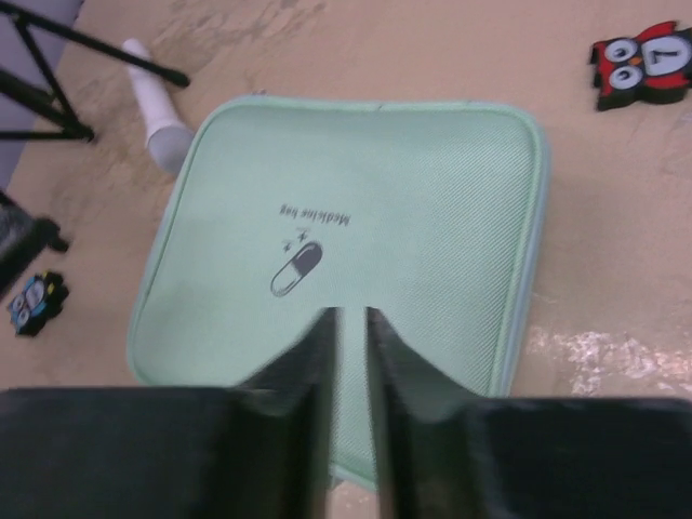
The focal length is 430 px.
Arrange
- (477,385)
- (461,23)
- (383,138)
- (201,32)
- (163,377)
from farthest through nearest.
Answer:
(201,32)
(461,23)
(163,377)
(383,138)
(477,385)

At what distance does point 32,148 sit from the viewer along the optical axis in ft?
1.953

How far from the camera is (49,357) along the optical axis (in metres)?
0.463

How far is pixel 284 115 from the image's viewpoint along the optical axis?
0.949 feet

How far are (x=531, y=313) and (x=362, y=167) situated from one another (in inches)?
5.97

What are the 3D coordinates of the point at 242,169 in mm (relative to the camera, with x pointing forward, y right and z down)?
(289, -76, -66)

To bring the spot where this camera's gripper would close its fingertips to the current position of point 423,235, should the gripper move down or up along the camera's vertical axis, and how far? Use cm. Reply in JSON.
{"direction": "up", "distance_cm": 3.5}

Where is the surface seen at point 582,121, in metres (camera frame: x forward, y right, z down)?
(0.312, 0.168, -0.107)

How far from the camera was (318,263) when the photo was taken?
246 mm

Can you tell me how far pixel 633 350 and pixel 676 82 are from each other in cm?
17.9

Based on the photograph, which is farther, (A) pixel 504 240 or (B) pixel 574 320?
(B) pixel 574 320

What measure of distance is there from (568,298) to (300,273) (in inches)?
7.03

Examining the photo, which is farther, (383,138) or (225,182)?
(225,182)

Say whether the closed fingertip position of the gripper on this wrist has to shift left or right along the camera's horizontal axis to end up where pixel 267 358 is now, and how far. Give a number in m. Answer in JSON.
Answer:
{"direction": "left", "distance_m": 0.048}

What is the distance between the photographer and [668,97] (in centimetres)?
28.7

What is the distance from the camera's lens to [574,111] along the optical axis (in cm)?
31.5

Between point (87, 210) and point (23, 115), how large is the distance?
28.8 centimetres

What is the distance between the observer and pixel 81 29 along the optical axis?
0.632 metres

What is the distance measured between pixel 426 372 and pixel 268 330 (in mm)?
172

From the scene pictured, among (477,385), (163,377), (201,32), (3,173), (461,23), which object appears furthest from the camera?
(3,173)

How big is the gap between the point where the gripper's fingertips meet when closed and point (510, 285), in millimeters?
102

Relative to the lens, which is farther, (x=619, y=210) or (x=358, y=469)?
(x=619, y=210)

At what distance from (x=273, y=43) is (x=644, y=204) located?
39.4 cm

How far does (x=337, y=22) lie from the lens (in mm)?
435

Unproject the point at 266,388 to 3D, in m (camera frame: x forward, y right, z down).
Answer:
(0.078, -0.016, 0.023)

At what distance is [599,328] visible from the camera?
271 mm

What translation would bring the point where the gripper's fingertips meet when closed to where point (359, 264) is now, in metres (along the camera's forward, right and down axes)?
(0.087, 0.004, -0.019)
